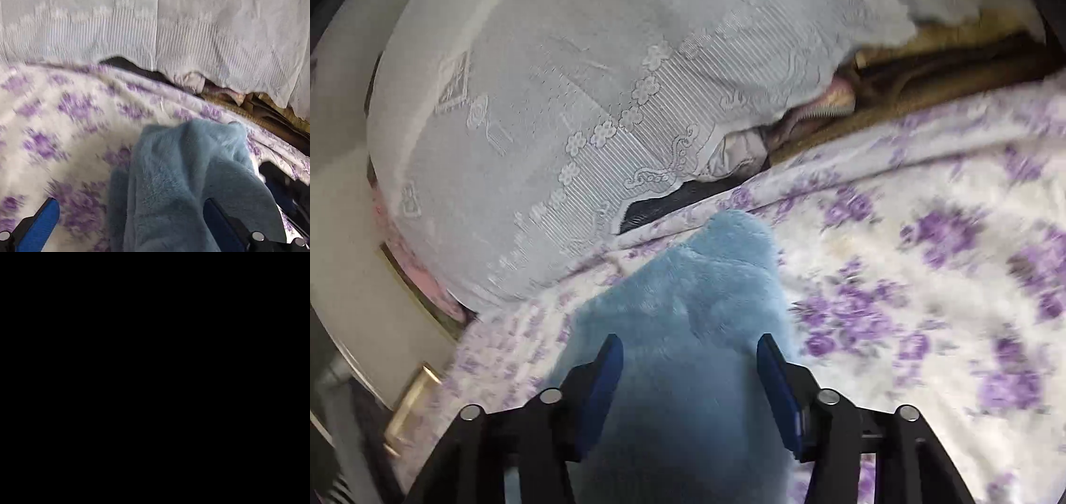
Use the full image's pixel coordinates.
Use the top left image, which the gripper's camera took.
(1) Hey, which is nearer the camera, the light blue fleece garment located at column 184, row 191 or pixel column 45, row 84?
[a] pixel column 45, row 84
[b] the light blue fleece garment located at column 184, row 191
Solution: b
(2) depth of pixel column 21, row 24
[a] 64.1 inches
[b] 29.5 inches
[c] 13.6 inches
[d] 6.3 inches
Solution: c
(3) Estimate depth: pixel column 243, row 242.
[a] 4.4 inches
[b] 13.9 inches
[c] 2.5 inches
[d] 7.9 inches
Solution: c
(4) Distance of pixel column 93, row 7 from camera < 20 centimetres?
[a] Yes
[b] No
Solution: b
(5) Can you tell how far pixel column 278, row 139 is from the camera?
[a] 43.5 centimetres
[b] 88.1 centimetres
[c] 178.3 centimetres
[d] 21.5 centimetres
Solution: a
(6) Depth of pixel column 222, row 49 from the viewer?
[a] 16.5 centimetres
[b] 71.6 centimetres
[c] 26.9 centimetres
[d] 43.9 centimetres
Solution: d
